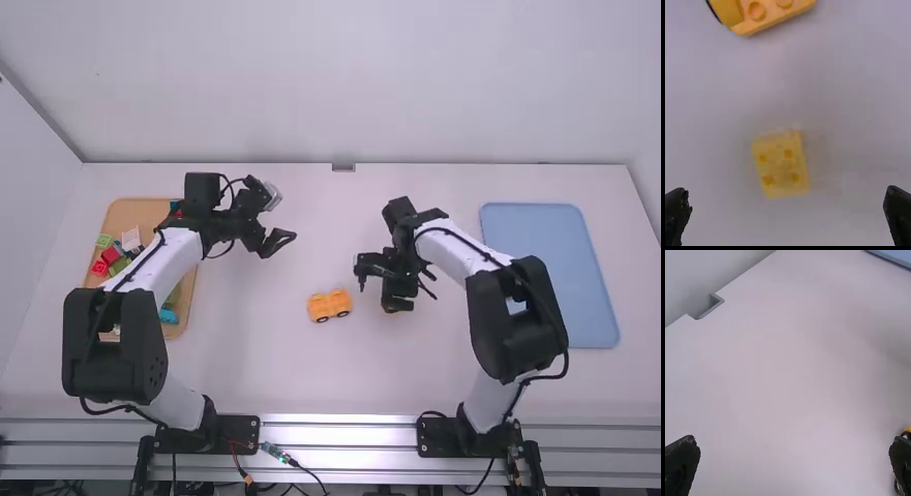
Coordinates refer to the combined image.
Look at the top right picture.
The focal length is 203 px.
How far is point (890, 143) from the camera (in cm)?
14.0
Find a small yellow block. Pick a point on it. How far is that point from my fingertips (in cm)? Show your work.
Where the fingertips would meet: pixel (786, 198), depth ≈ 9.5 cm
Small yellow block: pixel (779, 163), depth ≈ 13.0 cm
Ahead = object depth − fingertip depth = 13.0 − 9.5 = 3.5 cm
Right of the fingertips ≈ -0.4 cm
Down from the fingertips ≈ -1.0 cm
Total distance = √(ahead² + right² + down²) = √(3.5² + (-0.4)² + (-1.0)²) = 3.7 cm
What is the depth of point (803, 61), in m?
0.131
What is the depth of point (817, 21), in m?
0.125
